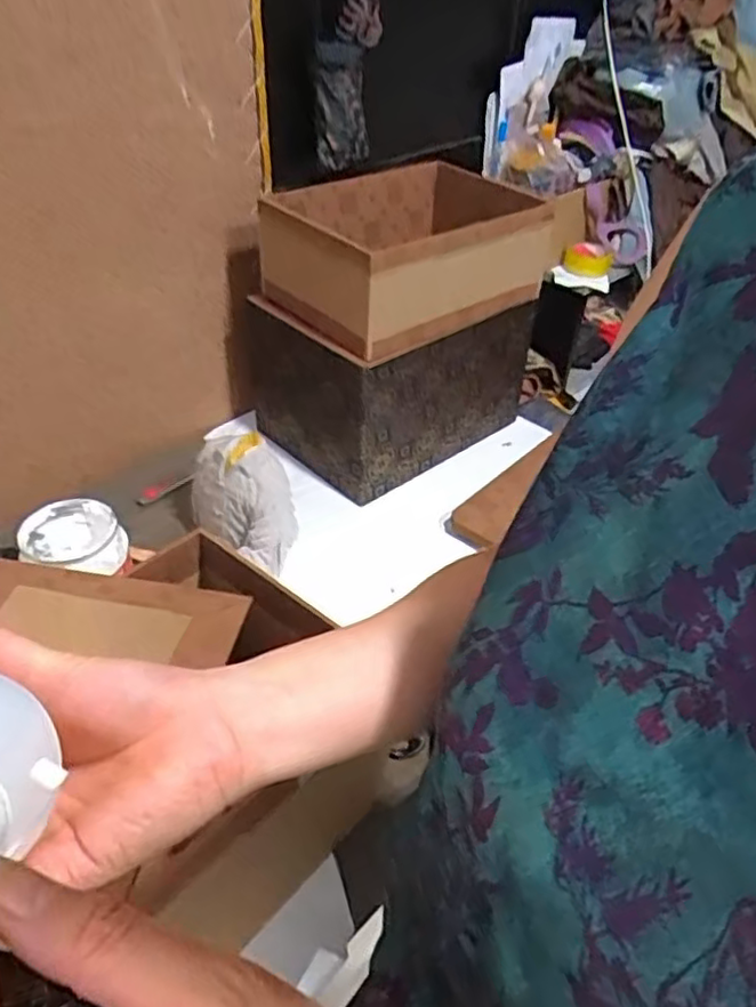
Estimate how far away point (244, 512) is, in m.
0.920
